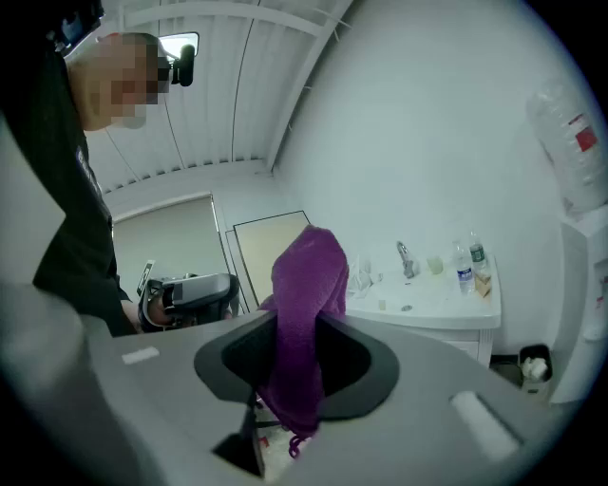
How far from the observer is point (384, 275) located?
3.370ft

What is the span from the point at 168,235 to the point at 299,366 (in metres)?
2.435

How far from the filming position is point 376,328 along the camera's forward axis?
0.228ft

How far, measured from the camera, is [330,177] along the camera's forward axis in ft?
4.266

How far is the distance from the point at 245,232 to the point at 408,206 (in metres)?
1.502

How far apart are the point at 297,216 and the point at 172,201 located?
186.2cm

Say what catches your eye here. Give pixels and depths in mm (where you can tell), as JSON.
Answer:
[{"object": "cabinet", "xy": [433, 311]}, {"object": "cloth", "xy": [307, 313], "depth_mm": 94}]

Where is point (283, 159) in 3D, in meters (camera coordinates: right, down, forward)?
(-0.291, -1.225, 1.987)

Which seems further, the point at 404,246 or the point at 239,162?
the point at 239,162

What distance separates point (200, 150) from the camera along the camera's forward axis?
1505mm

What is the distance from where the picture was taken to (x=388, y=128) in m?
0.700

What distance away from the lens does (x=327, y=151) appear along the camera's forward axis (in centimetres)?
122.0

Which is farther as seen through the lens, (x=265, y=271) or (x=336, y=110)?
(x=265, y=271)

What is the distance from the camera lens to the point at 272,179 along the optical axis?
7.206 ft

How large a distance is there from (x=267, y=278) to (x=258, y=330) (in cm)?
142.1

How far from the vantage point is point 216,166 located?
186.4 cm

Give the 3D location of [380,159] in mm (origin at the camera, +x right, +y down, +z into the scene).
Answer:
(523, -551, 830)
